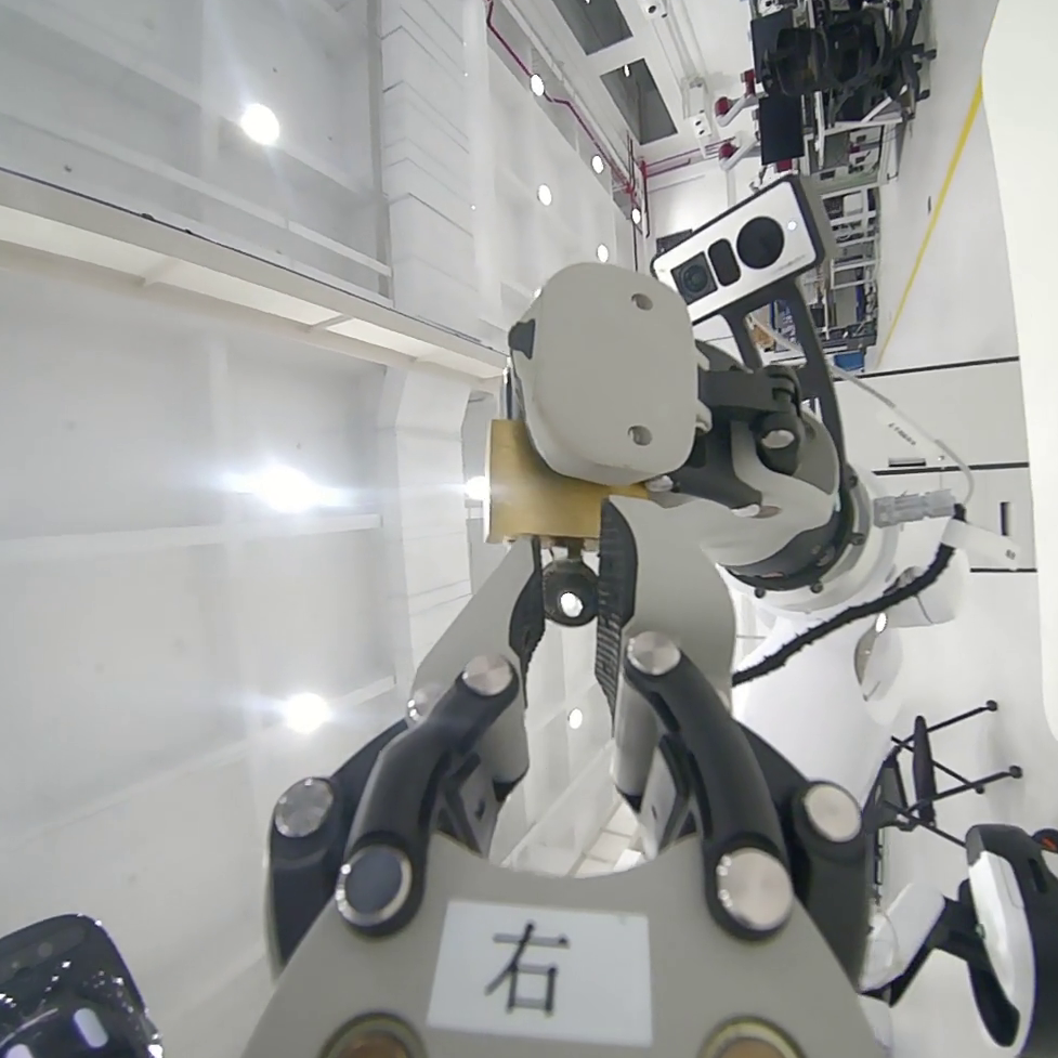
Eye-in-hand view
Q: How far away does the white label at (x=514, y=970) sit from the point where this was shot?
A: 51 mm
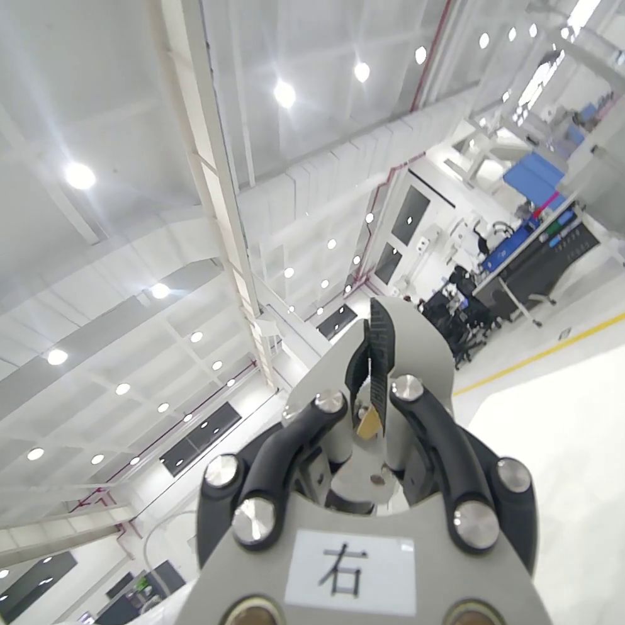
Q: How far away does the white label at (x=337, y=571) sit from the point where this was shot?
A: 56 mm
